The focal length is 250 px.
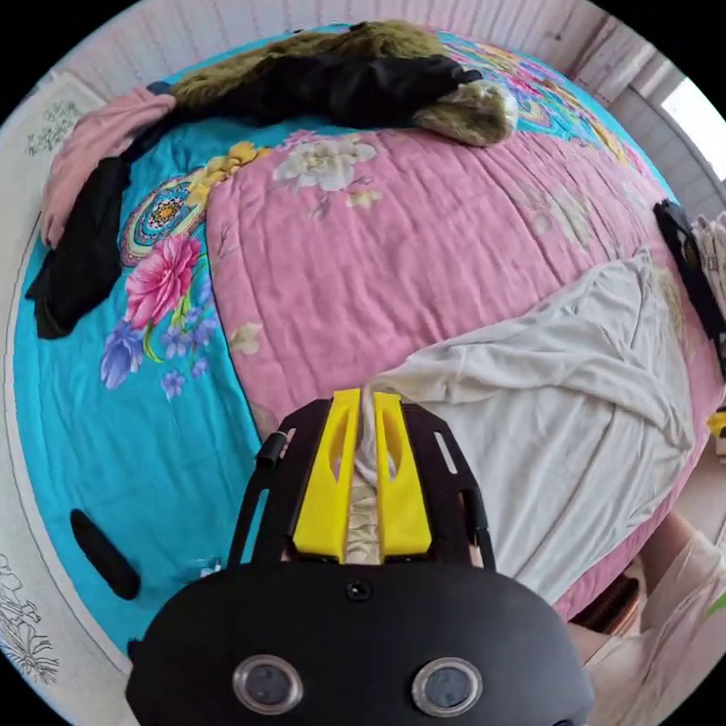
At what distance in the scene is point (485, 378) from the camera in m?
0.25

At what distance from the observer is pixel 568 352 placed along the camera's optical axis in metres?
0.27

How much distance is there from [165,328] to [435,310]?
330mm

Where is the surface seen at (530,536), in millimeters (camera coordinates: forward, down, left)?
(231, 217, -218)

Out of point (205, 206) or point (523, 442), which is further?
point (205, 206)

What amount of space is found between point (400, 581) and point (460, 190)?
0.42 m

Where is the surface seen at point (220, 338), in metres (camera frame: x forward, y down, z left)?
(0.263, -0.031, 0.162)

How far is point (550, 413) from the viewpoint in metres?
0.26

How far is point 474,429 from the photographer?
0.26 meters

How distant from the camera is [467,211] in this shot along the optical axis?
298 mm

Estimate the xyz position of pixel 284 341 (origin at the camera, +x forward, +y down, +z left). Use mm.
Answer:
(261, -24, 83)

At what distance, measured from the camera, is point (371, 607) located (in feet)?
0.12

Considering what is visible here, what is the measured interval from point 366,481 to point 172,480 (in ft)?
0.78

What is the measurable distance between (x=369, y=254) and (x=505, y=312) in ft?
0.57

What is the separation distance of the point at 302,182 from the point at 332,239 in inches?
4.57

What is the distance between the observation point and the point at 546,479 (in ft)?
0.82

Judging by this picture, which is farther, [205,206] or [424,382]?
[205,206]

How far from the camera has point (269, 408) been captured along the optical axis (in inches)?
9.83

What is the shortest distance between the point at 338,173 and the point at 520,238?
270 millimetres

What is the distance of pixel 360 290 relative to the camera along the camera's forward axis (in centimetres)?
27.1
